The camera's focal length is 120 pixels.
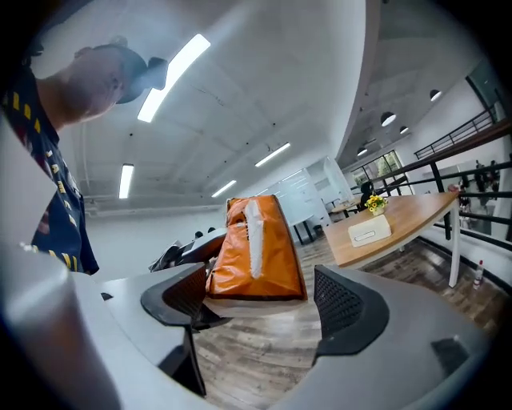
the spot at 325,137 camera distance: 3.43 m
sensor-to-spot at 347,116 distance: 1.51 m
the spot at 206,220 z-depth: 4.90 m
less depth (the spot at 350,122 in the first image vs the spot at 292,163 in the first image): the spot at 350,122 in the first image
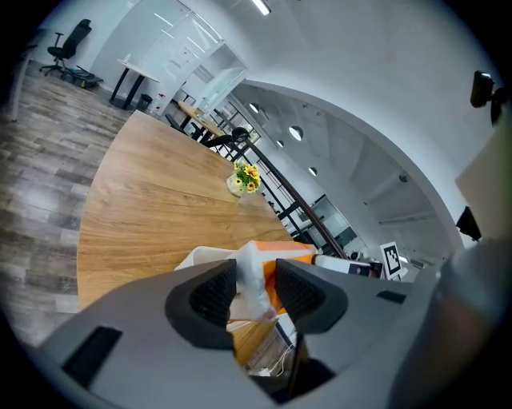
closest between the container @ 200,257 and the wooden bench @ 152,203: the container
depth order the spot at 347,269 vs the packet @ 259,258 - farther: the spot at 347,269
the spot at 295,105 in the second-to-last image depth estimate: 2.60 m
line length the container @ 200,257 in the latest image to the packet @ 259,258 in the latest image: 0.11 m
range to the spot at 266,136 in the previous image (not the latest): 3.53 m
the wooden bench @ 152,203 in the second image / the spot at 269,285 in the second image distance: 0.30 m
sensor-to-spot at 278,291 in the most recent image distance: 0.09 m
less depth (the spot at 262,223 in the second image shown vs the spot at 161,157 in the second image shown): the spot at 161,157 in the second image shown
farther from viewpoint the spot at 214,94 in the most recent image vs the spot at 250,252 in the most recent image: the spot at 214,94 in the most recent image
